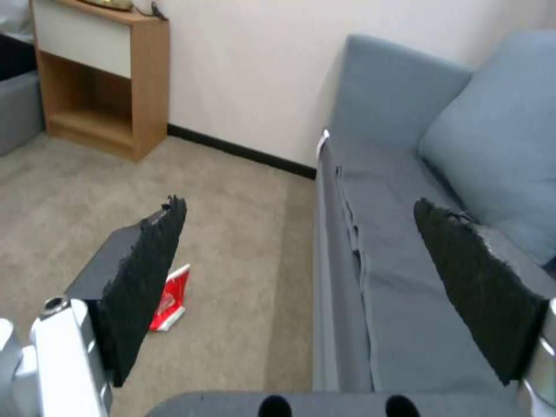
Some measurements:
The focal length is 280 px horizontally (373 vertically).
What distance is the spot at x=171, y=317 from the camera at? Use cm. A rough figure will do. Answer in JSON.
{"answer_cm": 73}

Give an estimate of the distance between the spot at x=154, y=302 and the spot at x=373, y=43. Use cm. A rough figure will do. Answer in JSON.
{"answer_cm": 127}

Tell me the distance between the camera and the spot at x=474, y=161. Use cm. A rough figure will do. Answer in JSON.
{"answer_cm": 83}

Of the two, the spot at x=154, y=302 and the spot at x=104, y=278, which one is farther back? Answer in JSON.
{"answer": "spot at x=154, y=302"}

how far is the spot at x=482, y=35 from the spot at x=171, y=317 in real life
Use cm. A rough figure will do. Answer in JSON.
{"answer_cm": 147}

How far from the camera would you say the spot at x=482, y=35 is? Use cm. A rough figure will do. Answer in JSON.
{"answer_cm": 122}

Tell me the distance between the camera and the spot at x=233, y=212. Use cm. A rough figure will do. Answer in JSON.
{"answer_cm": 115}

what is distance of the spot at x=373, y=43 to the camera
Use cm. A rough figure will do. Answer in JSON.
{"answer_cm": 116}

